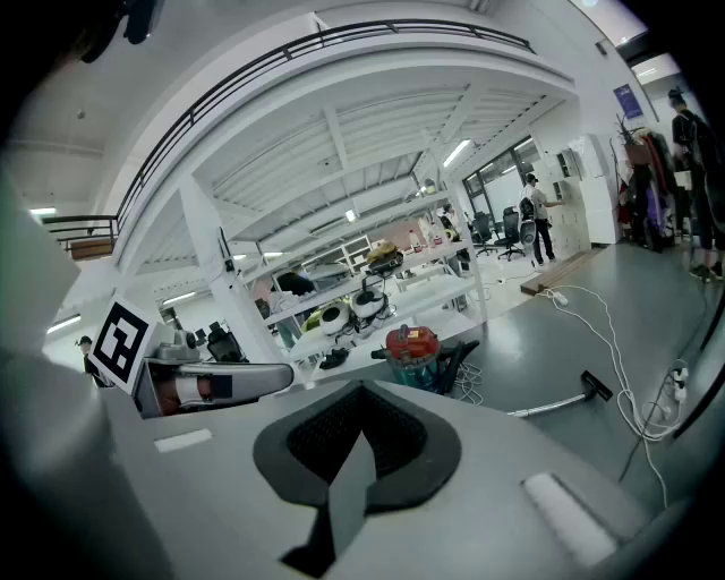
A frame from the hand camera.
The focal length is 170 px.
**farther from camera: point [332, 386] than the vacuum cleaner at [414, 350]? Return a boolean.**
False

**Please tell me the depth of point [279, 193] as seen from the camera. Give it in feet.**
Point [279, 193] sits about 8.7 feet away.

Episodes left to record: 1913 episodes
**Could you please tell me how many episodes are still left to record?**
1913 episodes

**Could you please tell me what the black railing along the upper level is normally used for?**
It is normally used to keep people from falling off the upper level.

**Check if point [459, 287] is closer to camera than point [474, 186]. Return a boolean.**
True

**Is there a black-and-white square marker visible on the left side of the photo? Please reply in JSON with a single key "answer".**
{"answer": "yes"}

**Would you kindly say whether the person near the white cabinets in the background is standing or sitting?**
Standing

